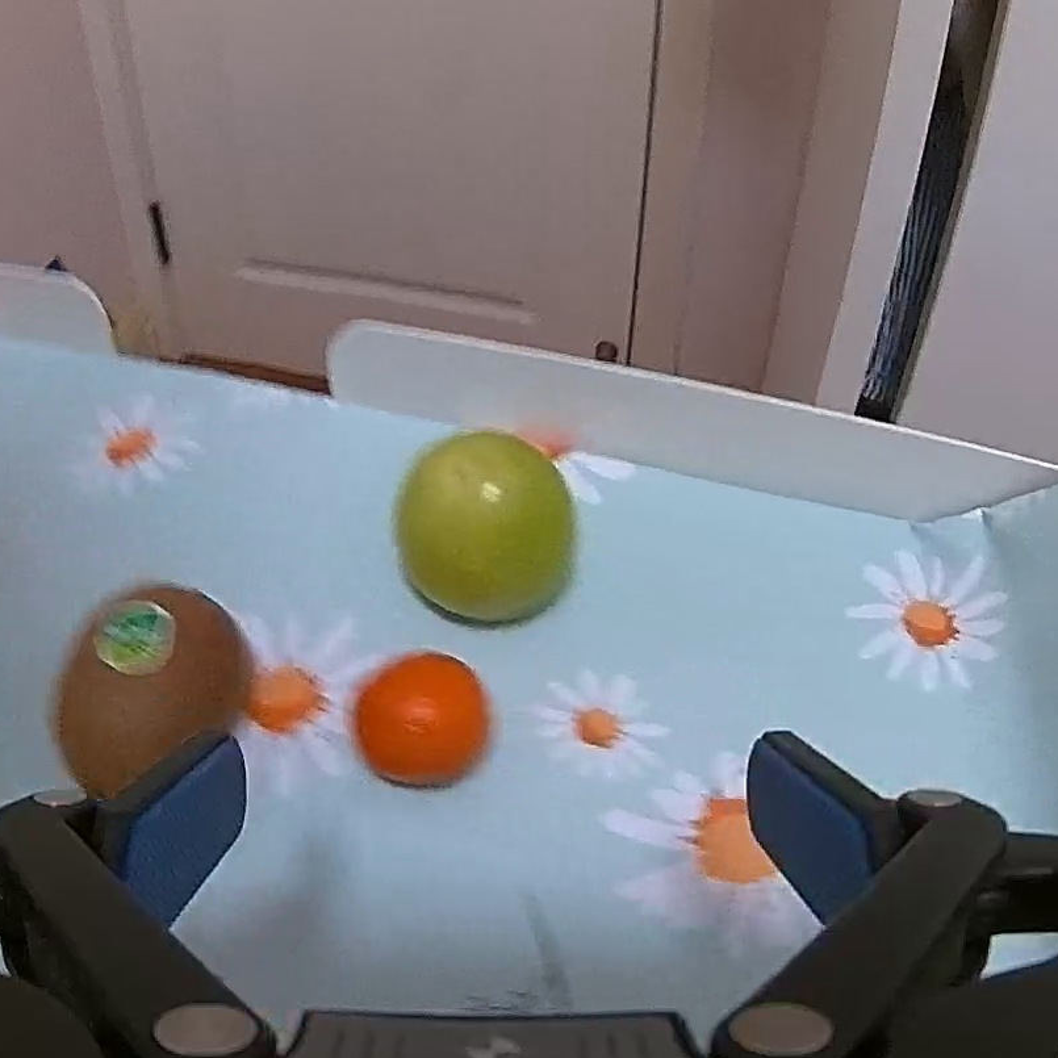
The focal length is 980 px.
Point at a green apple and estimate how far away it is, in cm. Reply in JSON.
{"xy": [484, 529], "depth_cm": 26.7}
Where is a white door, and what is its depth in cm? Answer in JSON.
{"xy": [398, 36], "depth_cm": 112.5}
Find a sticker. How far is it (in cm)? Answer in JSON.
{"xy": [134, 638], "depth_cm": 24.4}
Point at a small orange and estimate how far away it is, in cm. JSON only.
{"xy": [421, 719], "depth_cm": 24.0}
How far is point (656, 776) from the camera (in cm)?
25.7
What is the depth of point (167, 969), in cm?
6.4
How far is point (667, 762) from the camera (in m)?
0.26
